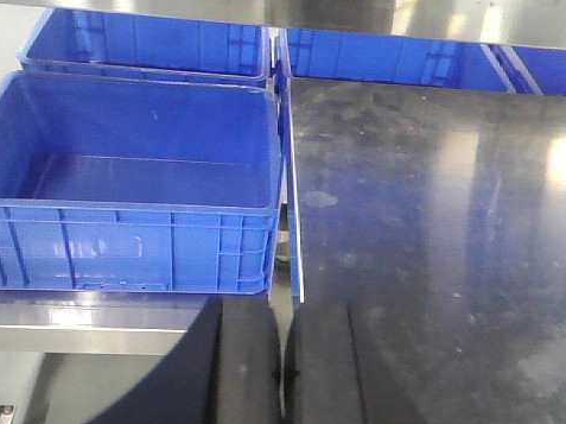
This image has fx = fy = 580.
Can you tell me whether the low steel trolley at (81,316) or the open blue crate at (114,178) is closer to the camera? The low steel trolley.
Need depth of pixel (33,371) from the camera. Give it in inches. About 42.1 inches.
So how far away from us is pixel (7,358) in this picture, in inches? About 43.1 inches.
